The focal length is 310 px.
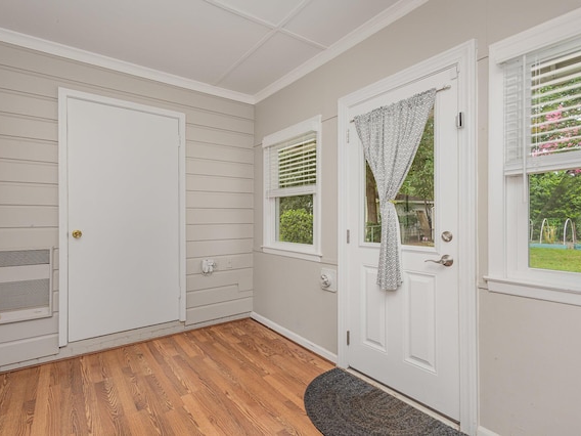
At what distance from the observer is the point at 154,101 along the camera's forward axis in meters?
3.12

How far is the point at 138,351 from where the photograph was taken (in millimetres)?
2840

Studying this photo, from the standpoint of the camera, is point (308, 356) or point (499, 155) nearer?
point (499, 155)

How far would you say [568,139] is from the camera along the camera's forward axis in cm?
151

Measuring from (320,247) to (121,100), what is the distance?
2.32 metres

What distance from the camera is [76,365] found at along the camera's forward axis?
2551mm

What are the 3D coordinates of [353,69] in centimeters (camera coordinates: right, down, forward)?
(50, -119, 253)

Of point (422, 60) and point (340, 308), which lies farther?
point (340, 308)

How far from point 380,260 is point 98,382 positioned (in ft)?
7.44

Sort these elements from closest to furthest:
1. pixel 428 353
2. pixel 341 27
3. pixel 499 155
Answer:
pixel 499 155 → pixel 428 353 → pixel 341 27

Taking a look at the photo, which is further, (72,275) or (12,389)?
(72,275)

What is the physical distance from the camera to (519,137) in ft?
5.35

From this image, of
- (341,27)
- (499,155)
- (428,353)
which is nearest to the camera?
(499,155)

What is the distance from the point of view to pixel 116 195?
2.88 metres

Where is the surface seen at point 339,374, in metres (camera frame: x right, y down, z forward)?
(0.38, 1.21, 2.46)

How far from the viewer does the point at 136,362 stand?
2.63 metres

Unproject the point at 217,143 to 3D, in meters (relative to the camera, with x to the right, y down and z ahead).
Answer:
(-0.83, -0.84, 3.54)

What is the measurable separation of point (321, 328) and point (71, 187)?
8.23 ft

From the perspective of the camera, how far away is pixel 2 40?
2397 millimetres

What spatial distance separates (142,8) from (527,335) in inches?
120

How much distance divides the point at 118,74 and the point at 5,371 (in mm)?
2685

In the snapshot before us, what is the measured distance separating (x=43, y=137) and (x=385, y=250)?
2.89 metres

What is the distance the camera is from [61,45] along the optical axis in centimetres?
261
